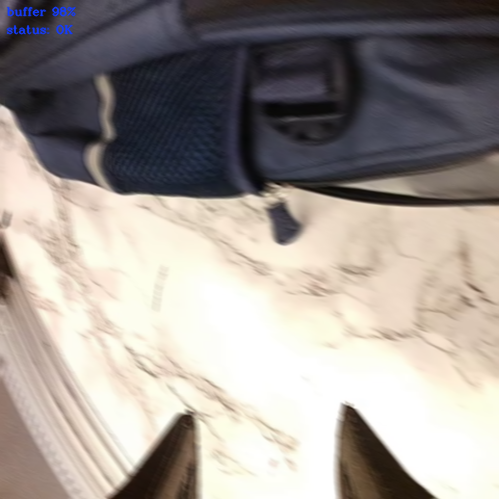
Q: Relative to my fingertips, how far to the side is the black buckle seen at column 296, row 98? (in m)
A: right: 0.010 meters
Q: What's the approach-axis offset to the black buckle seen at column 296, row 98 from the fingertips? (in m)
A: 0.050 meters
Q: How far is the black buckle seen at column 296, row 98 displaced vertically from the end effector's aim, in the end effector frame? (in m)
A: up: 0.083 meters
